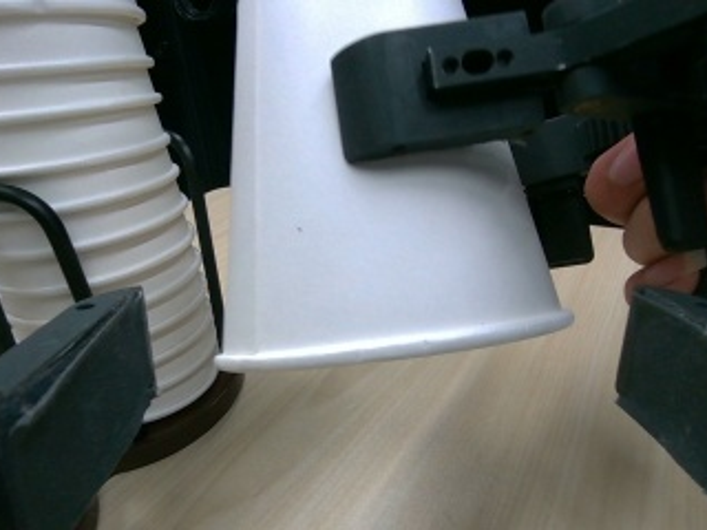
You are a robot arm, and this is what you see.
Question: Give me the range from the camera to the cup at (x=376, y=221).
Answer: 0.084 m

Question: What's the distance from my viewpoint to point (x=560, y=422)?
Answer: 0.211 m

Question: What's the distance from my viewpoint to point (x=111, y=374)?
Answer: 0.084 m

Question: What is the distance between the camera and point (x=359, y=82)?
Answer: 0.081 m

